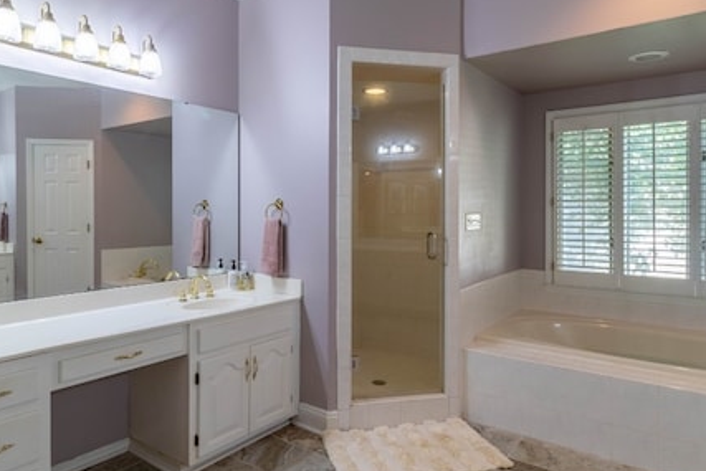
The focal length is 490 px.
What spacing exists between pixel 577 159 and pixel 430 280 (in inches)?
61.5

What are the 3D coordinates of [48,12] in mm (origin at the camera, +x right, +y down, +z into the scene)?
(-1337, -980, 2034)

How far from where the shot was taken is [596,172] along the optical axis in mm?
3826

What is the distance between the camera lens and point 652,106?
3.61 meters

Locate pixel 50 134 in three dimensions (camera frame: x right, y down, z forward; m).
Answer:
(-1.46, -0.48, 2.23)

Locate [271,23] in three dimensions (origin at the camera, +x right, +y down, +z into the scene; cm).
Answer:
(-51, -130, 298)

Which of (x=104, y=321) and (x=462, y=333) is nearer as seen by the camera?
(x=104, y=321)

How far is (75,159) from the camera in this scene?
233cm

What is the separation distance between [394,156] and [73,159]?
2.21 meters

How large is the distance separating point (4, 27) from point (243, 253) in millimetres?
1711

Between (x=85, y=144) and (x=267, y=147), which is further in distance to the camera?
(x=267, y=147)

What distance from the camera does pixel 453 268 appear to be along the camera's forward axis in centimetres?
310

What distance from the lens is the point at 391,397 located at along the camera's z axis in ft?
9.95

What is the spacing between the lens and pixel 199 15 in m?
2.84

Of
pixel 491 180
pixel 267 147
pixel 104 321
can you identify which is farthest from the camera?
pixel 491 180

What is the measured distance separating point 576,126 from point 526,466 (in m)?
2.53

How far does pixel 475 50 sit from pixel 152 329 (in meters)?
2.44

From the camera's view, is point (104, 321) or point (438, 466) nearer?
point (104, 321)

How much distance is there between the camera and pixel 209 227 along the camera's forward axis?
297 cm

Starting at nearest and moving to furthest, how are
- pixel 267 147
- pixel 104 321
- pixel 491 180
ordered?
pixel 104 321 → pixel 267 147 → pixel 491 180

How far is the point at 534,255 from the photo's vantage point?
13.5 ft

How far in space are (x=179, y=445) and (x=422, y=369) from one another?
1.63 metres

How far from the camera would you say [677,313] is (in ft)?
11.8
